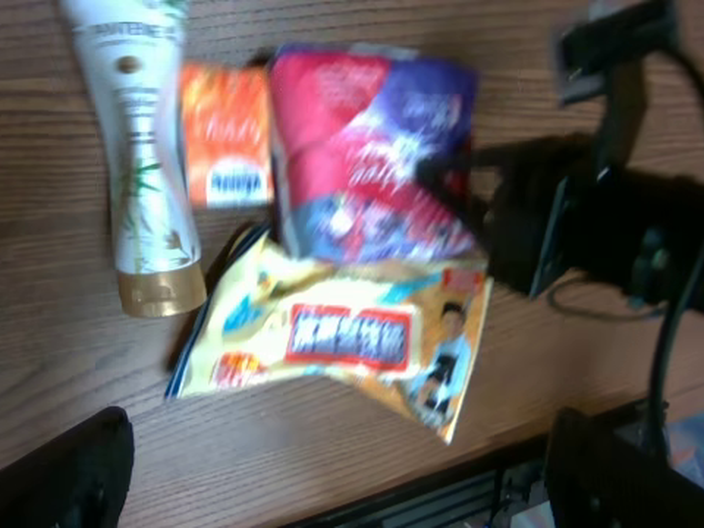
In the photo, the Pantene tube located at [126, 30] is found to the left of the gripper.
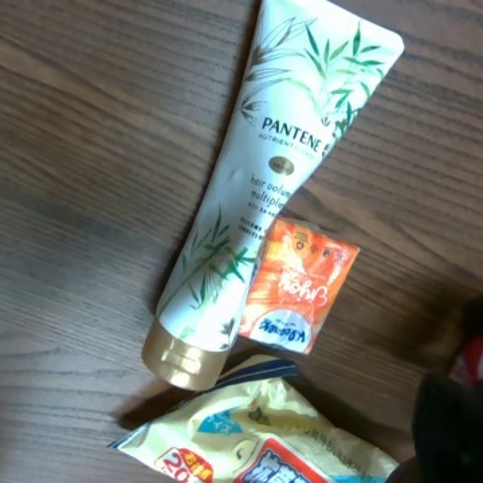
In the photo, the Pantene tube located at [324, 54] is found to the right of the gripper.
